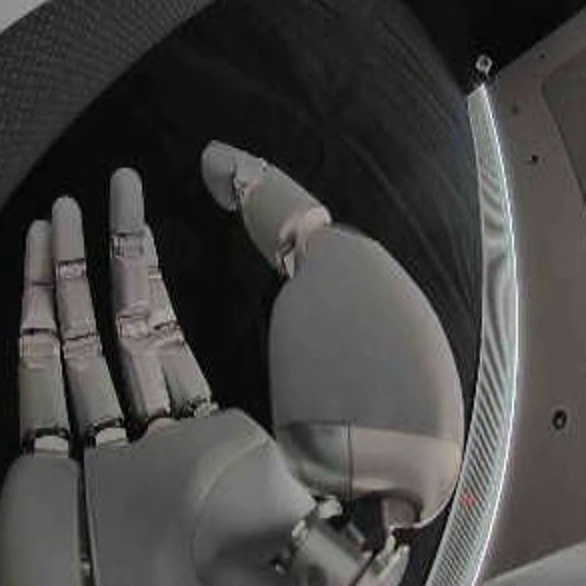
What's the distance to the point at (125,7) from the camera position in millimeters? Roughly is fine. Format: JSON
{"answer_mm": 157}
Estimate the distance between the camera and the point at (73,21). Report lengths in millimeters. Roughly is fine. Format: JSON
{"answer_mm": 111}
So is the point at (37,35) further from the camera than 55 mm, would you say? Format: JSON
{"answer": true}
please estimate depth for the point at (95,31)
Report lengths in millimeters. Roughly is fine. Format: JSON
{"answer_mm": 142}
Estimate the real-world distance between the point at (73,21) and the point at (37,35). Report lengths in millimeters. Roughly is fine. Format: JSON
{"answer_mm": 36}
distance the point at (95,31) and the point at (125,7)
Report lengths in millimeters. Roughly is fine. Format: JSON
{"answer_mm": 39}
